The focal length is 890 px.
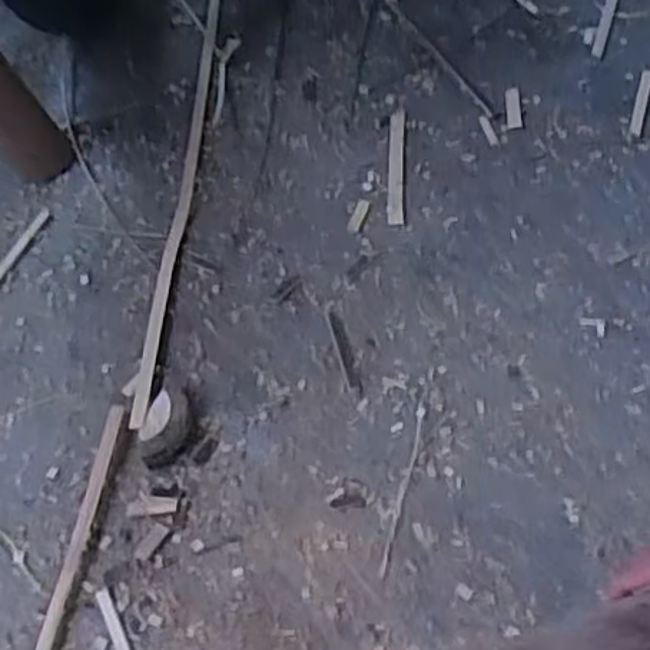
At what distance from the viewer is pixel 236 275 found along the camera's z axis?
79.7 centimetres

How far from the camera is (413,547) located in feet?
2.12

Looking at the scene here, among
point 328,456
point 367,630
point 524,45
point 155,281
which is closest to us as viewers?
point 367,630

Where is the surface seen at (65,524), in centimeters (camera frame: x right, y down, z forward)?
(-19.4, 15.0, 70.0)

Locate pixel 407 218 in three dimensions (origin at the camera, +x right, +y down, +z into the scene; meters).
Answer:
(0.076, -0.098, 0.807)

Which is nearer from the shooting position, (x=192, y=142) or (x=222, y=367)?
(x=222, y=367)

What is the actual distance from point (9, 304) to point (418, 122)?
16.49 inches

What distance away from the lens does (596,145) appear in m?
0.82

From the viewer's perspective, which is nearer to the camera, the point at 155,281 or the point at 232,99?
the point at 155,281

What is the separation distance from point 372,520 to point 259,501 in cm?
8.7

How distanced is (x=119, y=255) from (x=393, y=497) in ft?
1.14

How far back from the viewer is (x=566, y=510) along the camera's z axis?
640 millimetres

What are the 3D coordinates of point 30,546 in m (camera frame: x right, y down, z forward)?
(-0.217, 0.164, 0.695)

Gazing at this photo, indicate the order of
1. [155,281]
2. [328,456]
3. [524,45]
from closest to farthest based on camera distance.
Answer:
[328,456]
[155,281]
[524,45]

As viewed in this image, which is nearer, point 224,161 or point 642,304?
point 642,304

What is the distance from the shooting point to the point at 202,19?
99.3 centimetres

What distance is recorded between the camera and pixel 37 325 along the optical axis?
0.80 metres

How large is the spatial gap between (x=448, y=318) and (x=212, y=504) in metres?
0.24

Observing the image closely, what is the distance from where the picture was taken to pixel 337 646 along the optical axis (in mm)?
623

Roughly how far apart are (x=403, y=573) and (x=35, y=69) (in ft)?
2.22

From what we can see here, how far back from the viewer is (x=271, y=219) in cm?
83.1

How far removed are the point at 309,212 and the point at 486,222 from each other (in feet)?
0.54

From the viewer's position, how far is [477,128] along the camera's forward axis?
86.2cm
